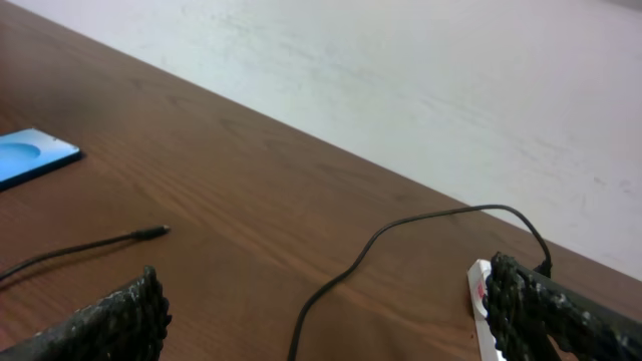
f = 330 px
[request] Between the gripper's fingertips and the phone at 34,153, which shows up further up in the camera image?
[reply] The phone at 34,153.
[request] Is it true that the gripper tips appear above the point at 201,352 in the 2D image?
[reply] Yes.
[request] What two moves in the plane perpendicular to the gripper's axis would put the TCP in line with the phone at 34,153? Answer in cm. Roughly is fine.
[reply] Left by 30 centimeters, then down by 5 centimeters.
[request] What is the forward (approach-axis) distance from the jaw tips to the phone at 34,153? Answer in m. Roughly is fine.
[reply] 0.25 meters.
